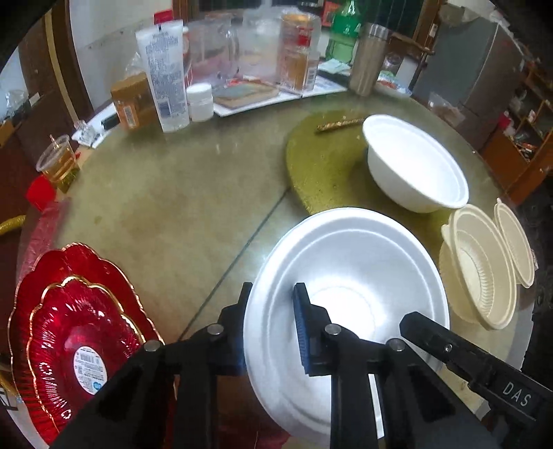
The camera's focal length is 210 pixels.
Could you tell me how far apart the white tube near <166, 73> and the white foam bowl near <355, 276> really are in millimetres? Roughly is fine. approx 295 millimeters
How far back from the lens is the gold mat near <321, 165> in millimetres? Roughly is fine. Looks like 239 millimeters.
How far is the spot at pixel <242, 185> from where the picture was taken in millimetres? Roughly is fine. That's 239 millimeters.
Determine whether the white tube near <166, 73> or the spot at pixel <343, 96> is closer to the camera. The white tube near <166, 73>, it seems.
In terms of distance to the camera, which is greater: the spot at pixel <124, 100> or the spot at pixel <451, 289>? The spot at pixel <124, 100> is the more distant one.
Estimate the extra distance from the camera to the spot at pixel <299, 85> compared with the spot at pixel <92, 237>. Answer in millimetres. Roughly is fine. My estimate is 141 millimeters.
